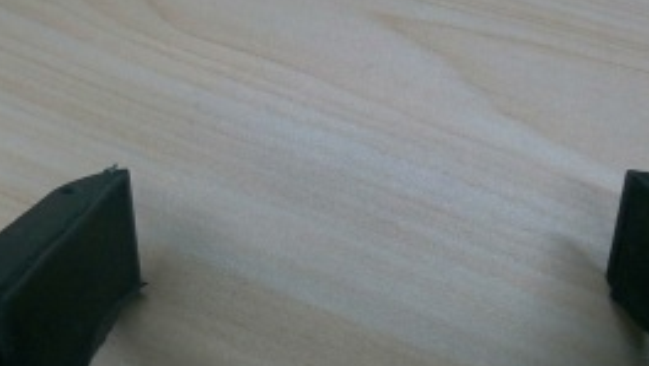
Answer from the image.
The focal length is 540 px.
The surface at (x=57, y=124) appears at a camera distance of 11.7 cm.
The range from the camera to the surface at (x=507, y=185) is 10.9 cm.
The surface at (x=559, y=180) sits 10.9 cm from the camera.
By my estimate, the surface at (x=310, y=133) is 11.5 cm from the camera.
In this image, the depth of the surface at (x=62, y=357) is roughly 6.7 cm.
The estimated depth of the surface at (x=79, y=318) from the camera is 7.0 cm.
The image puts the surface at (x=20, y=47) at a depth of 12.6 cm.
